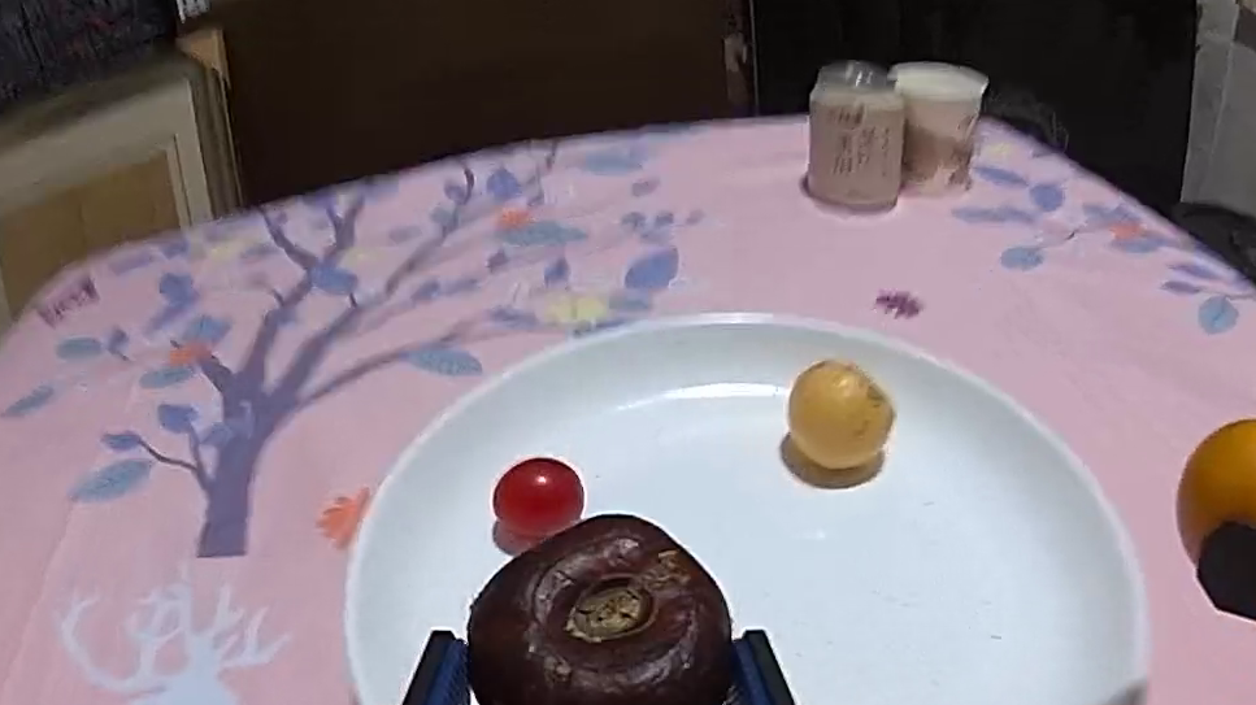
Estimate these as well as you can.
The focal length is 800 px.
Which way do you tap the yellow fruit at (838, 409), left or right in this view, to open the gap between it and the dark brown fruit at (602, 643)?
=> right
Which border of the image, left or right, is nearer to the white plate at (1063, 513)?
=> right
If the yellow fruit at (838, 409) were stacked directly on top of the cherry tomato at (537, 494), which way would the yellow fruit at (838, 409) have to shift sideways in the image: right or left?
=> left
Using a depth slice that isolates whichever of the yellow fruit at (838, 409) and the dark brown fruit at (602, 643) is nearer, would the slice exclude the dark brown fruit at (602, 643)?
=> no
